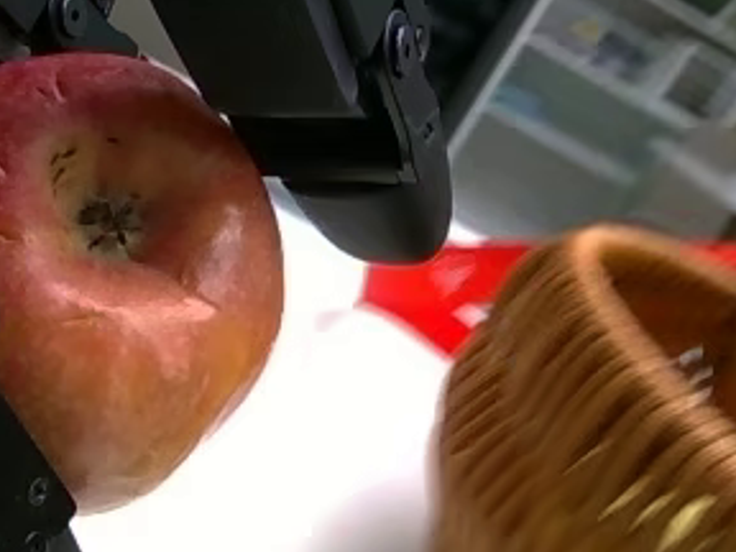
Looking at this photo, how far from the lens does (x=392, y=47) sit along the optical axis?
5.38 inches

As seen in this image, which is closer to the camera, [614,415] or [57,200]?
[57,200]

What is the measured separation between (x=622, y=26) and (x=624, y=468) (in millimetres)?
3824

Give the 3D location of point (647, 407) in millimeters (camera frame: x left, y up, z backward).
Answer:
(-43, -20, -164)

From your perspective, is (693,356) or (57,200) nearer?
(57,200)

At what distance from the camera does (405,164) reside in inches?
6.10

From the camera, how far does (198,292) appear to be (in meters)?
0.13

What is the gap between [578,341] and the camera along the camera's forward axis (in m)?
0.18

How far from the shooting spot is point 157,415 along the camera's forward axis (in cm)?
12.3

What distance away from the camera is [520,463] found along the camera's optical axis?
18.2 centimetres

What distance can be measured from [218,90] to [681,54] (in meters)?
3.91

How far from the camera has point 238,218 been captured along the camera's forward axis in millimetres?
142

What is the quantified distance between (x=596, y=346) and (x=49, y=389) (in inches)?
3.86

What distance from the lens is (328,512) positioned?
0.27 metres

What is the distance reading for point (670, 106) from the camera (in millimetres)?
3859

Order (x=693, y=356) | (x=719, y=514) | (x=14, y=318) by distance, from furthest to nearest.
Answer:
(x=693, y=356)
(x=719, y=514)
(x=14, y=318)

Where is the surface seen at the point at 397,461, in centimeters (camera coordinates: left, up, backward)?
(-0.8, -5.5, -31.3)

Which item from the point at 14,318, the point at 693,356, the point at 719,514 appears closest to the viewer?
the point at 14,318

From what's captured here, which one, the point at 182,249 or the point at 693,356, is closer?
the point at 182,249

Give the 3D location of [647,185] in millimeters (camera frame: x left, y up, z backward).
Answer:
(-941, 314, -3502)

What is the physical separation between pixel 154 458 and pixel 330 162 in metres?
0.05

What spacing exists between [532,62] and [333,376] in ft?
11.84

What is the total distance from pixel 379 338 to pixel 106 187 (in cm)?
26.1
